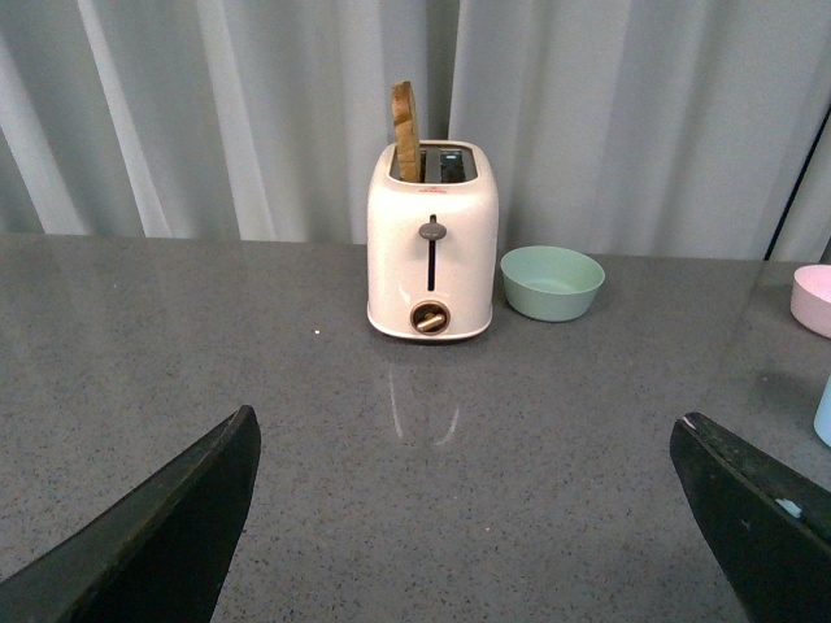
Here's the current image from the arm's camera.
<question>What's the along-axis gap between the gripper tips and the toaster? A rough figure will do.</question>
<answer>35 centimetres.</answer>
